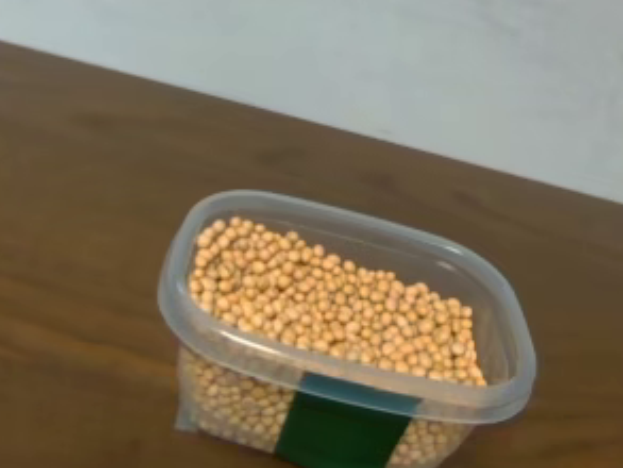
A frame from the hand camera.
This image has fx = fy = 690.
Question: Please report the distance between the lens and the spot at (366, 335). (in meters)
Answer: ~0.304 m.

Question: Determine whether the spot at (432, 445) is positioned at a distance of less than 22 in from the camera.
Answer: Yes.

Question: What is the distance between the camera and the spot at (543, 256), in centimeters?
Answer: ~53.2 cm.

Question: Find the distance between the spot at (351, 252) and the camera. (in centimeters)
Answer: ~34.5 cm.

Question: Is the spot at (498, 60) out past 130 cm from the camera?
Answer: No.

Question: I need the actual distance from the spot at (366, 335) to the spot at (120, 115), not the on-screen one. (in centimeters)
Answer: ~31.6 cm.

